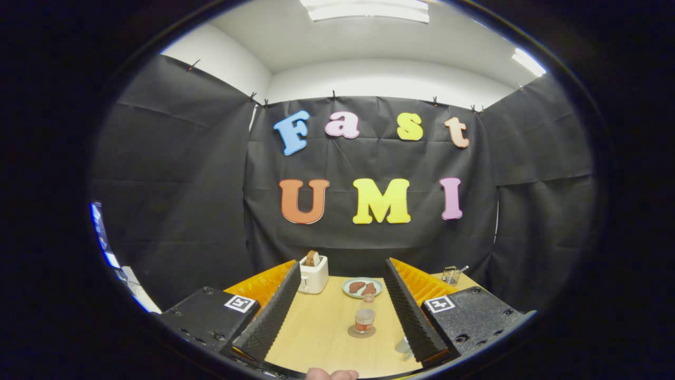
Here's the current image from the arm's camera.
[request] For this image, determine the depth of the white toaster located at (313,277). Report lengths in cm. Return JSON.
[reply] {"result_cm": 65.0}
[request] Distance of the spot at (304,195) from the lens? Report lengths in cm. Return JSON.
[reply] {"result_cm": 100.5}
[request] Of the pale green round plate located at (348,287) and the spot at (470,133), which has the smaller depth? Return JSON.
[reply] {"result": "pale green round plate located at (348,287)"}
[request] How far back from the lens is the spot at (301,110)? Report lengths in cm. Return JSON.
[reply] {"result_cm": 108.1}
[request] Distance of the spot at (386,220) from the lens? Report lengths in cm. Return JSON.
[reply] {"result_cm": 95.0}
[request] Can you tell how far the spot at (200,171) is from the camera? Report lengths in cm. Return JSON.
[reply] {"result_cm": 66.4}
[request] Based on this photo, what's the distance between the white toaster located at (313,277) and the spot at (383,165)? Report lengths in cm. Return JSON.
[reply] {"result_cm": 79.3}
